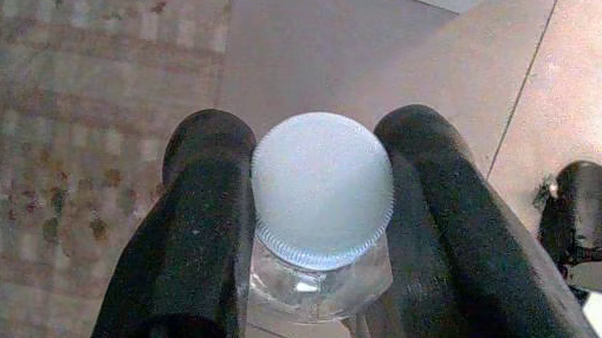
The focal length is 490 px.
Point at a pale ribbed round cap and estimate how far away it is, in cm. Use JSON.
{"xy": [322, 170], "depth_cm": 8.4}
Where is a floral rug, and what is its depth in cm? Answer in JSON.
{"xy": [88, 37], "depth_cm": 67.7}
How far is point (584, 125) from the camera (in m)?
0.637
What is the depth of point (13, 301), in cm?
72.2
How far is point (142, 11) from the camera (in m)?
0.669
